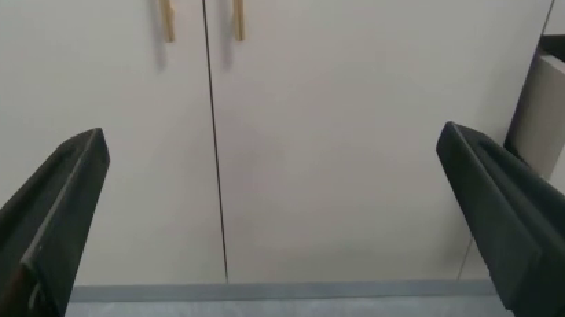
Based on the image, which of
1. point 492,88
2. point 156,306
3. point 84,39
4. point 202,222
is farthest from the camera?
point 156,306

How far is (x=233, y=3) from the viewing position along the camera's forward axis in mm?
490

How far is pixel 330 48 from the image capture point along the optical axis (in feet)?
1.81

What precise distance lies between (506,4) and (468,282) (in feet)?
1.75

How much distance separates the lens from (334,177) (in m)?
0.67

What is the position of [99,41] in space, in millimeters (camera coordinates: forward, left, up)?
(520, 221, 141)

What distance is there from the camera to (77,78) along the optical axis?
544 mm

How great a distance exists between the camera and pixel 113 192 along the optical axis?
25.54 inches

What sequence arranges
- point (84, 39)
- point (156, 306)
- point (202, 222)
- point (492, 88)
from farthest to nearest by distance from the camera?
point (156, 306)
point (202, 222)
point (492, 88)
point (84, 39)

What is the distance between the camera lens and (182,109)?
0.58m

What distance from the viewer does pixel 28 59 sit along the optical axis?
52.3cm

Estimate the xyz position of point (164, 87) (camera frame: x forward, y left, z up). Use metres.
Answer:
(0.561, 0.151, 0.091)

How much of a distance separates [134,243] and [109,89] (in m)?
0.28

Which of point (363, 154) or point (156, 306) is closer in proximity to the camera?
point (363, 154)

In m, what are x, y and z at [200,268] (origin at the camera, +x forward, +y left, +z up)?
(0.757, 0.142, -0.191)

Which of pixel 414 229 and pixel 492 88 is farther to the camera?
pixel 414 229

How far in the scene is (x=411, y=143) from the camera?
2.104 feet

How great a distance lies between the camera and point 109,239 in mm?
702

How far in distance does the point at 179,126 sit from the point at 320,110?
0.19 metres

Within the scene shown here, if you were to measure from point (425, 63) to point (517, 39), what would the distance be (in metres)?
0.11

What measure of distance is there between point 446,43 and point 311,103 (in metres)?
0.18

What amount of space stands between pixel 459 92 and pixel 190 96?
1.158ft

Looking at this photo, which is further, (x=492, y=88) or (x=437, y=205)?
(x=437, y=205)
